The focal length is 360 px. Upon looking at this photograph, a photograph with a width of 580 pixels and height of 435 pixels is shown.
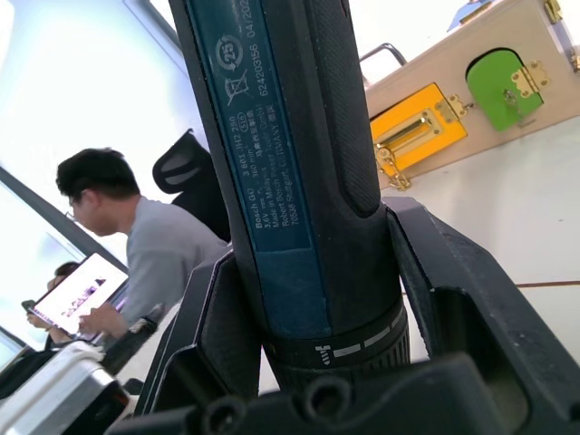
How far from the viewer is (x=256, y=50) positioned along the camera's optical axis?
0.061m

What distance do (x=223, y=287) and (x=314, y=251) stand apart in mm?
21

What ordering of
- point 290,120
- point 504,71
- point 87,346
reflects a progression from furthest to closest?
point 504,71
point 87,346
point 290,120

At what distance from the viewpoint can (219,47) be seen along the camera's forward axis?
2.46 inches

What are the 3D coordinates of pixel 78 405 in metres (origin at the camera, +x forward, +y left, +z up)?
(0.134, 0.080, -0.073)

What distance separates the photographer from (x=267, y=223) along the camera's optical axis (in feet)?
0.226

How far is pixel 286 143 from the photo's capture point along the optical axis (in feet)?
0.210

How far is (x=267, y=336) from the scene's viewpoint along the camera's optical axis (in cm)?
8.0

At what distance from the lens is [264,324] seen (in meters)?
0.078

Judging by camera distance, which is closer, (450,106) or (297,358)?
(297,358)

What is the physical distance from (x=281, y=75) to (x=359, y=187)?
0.025m

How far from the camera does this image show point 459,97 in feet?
1.252

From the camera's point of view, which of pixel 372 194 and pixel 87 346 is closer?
pixel 372 194

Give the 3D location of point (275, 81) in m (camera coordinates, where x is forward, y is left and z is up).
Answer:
(0.062, 0.002, 0.023)

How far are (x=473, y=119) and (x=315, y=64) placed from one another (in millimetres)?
389

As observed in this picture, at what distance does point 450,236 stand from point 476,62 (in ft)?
1.162

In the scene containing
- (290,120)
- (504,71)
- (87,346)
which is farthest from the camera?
(504,71)

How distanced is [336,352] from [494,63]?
1.212ft

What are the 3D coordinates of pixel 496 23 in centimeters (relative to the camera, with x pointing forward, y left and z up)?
(31.9, -18.8, 17.3)

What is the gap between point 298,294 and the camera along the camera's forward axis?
0.236 feet

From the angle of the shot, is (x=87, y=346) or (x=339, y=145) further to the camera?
(x=87, y=346)

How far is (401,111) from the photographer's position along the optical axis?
1.364 feet
